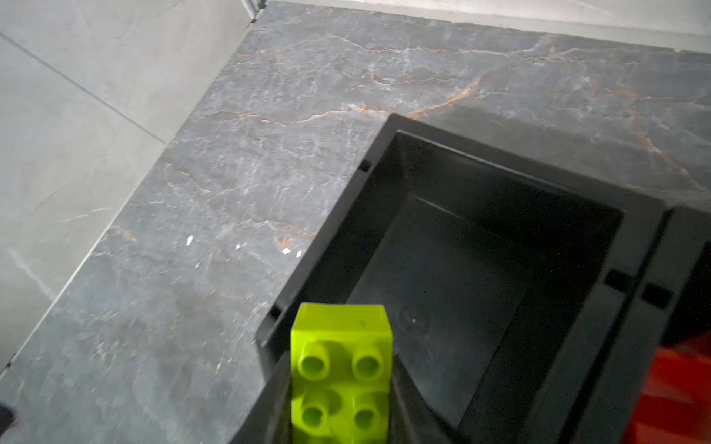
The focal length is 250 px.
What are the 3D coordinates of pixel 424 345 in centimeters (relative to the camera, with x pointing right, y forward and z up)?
(5.7, 16.9, -7.9)

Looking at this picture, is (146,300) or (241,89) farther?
(241,89)

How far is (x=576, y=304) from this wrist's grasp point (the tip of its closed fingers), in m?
0.095

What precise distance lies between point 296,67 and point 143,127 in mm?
279

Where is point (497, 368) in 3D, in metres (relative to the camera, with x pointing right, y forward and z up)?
(0.092, 0.144, -0.080)

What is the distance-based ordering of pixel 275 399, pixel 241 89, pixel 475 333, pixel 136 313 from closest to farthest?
pixel 275 399
pixel 475 333
pixel 136 313
pixel 241 89

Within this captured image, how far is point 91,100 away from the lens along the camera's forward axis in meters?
0.343

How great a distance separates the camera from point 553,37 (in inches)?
8.23

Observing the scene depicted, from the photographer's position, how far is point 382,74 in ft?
0.850

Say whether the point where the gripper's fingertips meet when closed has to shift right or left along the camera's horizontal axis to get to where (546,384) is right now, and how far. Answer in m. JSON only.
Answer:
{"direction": "right", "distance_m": 0.074}

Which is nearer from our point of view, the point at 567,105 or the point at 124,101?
the point at 567,105

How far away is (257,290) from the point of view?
0.763 feet

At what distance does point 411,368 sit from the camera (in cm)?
16.8

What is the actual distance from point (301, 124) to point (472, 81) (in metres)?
0.172

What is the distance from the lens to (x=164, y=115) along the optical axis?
1.364ft

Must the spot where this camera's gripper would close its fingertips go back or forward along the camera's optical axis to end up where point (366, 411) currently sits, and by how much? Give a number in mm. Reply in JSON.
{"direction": "back", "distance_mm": 17}

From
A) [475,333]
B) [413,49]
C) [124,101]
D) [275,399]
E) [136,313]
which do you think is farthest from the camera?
[124,101]

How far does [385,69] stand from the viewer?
26.1 centimetres

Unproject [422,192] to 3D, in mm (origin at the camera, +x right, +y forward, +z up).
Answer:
(63, 190, 21)

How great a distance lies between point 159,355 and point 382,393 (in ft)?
0.885

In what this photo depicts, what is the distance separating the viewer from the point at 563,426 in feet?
0.274

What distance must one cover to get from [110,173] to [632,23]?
2.078 feet

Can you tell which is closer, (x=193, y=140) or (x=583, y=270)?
(x=583, y=270)

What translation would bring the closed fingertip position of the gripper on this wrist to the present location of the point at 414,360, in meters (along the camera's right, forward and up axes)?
(0.051, 0.075, -0.037)

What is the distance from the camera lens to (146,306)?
0.275m

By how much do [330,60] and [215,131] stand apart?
0.171 meters

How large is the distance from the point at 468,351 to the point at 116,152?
52.0 centimetres
